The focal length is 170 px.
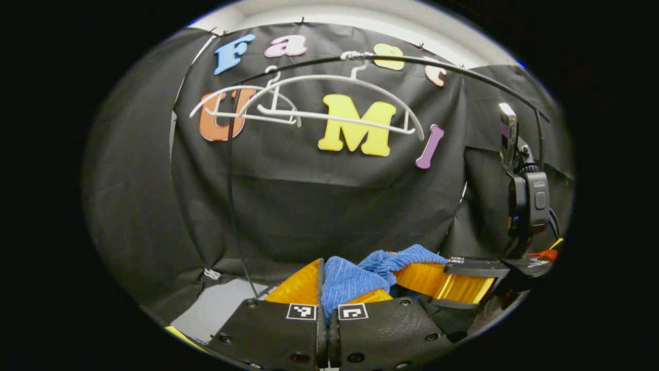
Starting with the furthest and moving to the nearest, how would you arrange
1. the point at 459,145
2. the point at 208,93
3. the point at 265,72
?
1. the point at 459,145
2. the point at 208,93
3. the point at 265,72

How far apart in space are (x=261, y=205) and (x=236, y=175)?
0.627 ft

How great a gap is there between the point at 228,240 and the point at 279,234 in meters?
0.345

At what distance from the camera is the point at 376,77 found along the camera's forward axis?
59.5 centimetres

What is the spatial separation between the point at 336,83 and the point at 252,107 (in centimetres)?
39.6

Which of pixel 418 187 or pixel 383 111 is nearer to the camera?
pixel 383 111

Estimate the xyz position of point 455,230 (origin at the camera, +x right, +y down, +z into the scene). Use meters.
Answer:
(0.805, 0.297, 0.789)

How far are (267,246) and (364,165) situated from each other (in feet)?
2.166

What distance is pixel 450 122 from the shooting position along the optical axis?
64.6cm

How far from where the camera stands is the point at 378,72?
23.02 inches

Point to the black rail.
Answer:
(436, 64)

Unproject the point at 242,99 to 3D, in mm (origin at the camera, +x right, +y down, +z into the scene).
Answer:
(-390, -454, 560)

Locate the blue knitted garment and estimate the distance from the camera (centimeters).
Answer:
[350, 278], 10.0 centimeters

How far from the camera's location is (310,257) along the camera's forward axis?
2.674 ft

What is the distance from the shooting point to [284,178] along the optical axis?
0.681 metres

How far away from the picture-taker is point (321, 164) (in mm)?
694

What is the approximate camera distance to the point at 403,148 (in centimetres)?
70.0

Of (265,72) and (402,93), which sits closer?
(265,72)

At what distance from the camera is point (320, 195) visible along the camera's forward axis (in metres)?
0.725
